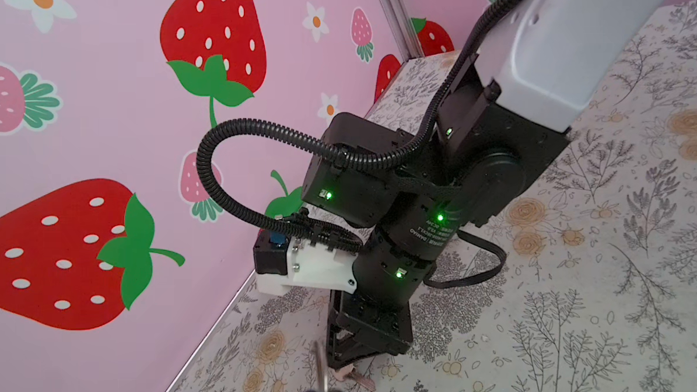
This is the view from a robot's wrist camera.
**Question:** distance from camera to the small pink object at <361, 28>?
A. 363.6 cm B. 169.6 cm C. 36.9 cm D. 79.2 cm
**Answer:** D

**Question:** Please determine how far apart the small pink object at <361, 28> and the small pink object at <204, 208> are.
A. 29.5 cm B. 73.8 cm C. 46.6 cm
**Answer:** C

